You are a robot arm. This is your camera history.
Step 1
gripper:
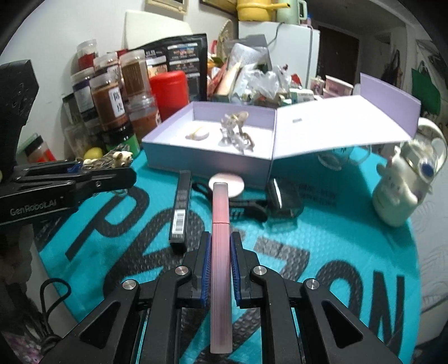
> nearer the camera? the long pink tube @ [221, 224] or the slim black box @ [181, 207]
the long pink tube
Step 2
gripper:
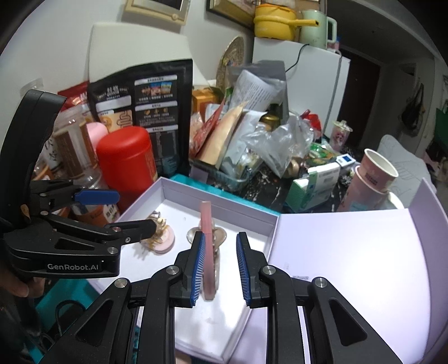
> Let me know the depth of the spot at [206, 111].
46.5 cm
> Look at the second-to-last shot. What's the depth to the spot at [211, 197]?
22.8 cm
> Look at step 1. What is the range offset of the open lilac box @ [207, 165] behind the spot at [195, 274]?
19.1 cm
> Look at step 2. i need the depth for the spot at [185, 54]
42.6 cm
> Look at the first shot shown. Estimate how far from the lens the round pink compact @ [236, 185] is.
23.9 cm
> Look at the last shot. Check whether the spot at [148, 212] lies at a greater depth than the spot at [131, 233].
yes
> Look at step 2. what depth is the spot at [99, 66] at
24.4 cm
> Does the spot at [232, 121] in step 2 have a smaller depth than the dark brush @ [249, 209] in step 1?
no
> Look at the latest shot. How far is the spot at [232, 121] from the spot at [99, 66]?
34.7 cm
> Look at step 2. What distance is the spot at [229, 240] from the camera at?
28.1 cm
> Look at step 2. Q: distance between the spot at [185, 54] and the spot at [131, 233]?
57.4 cm
